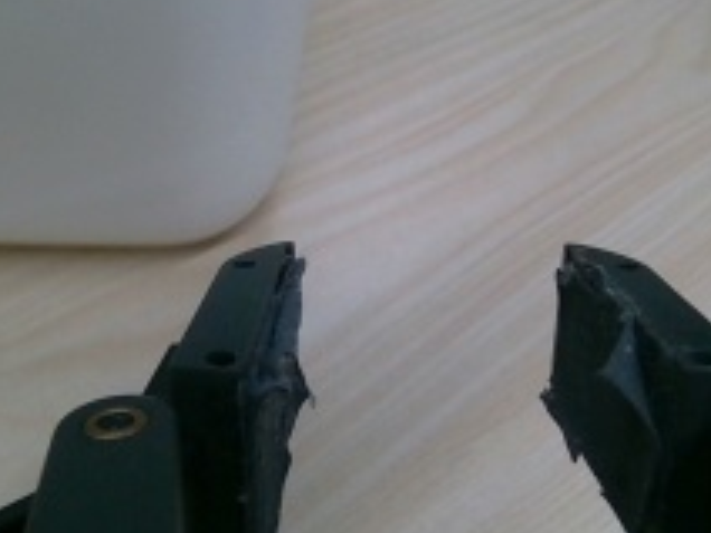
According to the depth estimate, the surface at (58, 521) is 2 in from the camera.
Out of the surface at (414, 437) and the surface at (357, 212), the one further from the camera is the surface at (357, 212).
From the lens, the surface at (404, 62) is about 10 in away.
